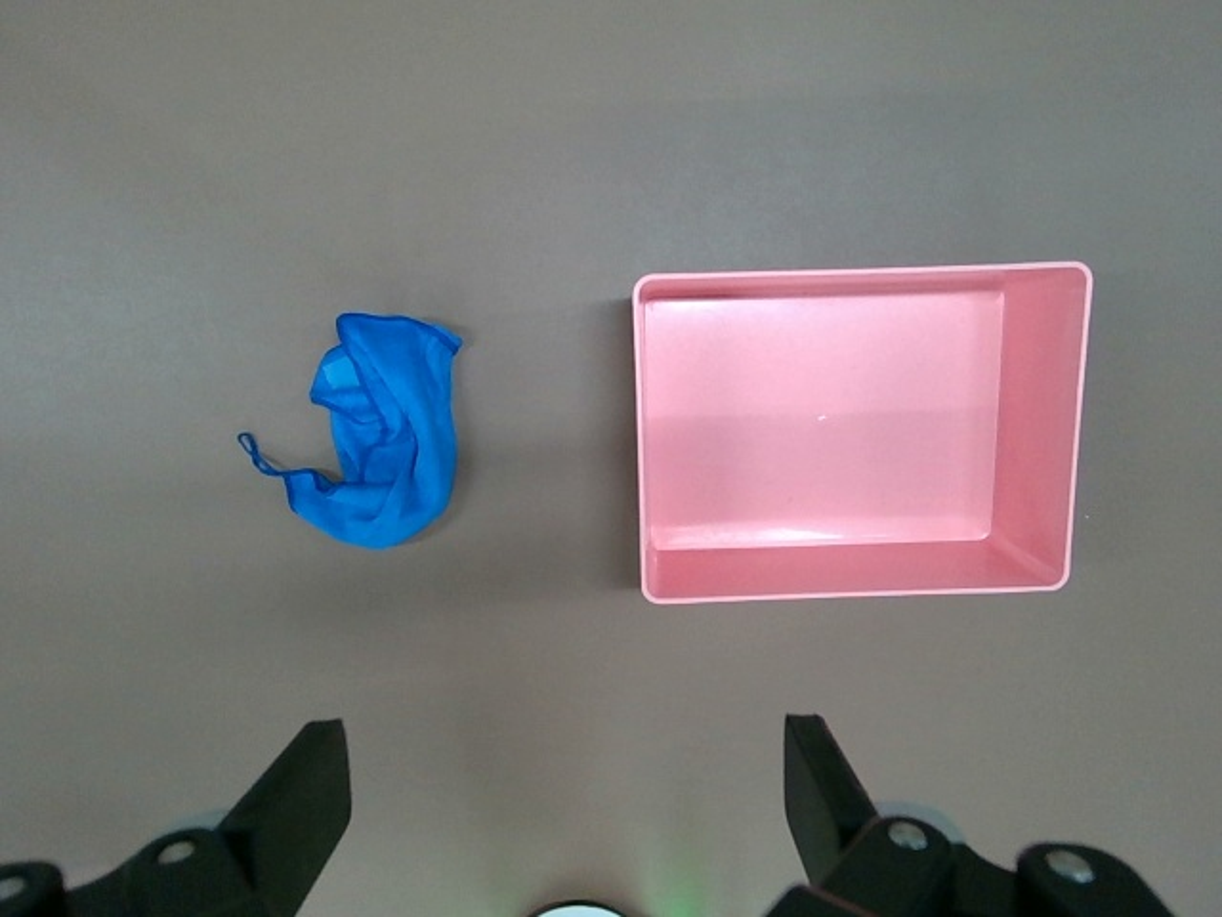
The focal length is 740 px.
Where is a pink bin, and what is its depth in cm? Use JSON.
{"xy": [1041, 436], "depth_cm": 56.9}
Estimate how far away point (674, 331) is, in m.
0.62
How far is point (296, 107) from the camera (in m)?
0.59
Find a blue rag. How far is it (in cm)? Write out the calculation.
Pixel: (382, 455)
Edge pixels: (302, 519), (456, 336)
Span in pixels = √((456 − 302)² + (519 − 336)²) = 239 px
True span ≈ 20.6 cm
Distance = focal length × true span / span in pixels = 740 × 20.6 / 239 = 63.8 cm
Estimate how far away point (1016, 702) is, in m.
0.68
